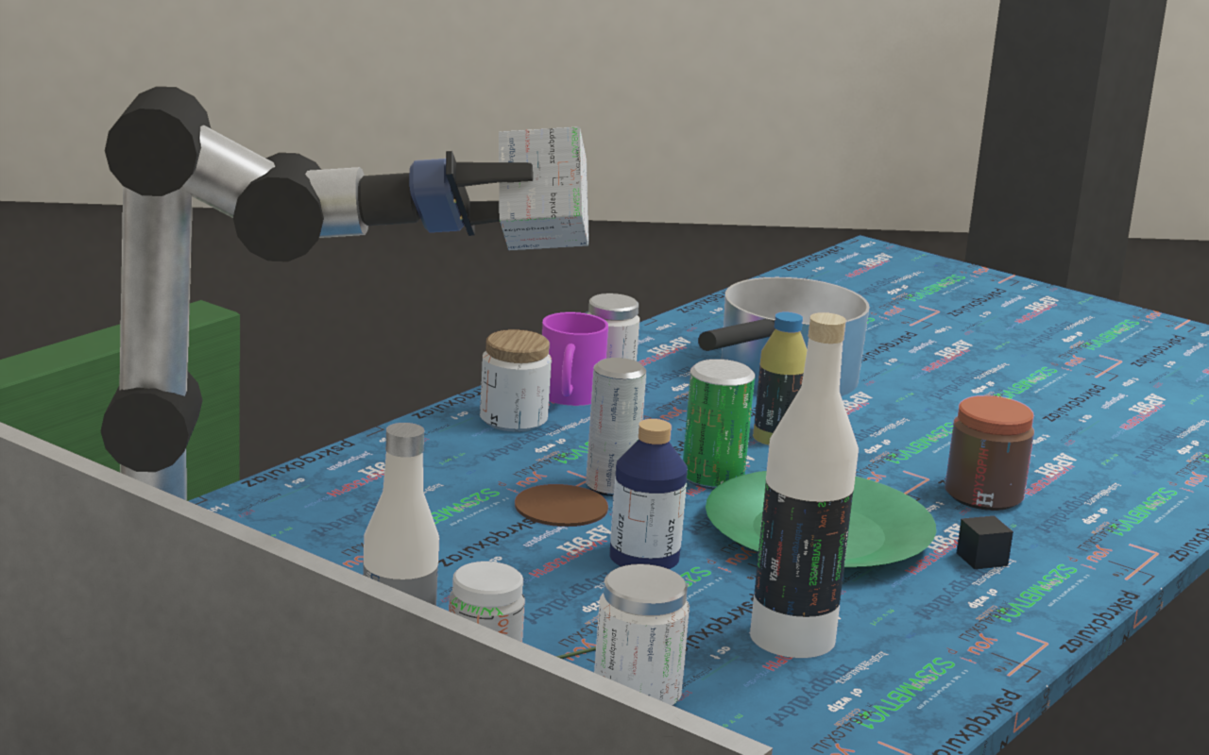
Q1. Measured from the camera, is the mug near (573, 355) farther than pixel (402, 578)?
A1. Yes.

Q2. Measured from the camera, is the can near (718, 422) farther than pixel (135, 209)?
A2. Yes.

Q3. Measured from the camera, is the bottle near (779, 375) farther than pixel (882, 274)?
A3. No.

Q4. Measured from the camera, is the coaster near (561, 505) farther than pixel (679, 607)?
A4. Yes.

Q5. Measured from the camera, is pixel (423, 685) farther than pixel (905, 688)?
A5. No.

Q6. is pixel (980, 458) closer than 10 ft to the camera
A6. Yes.

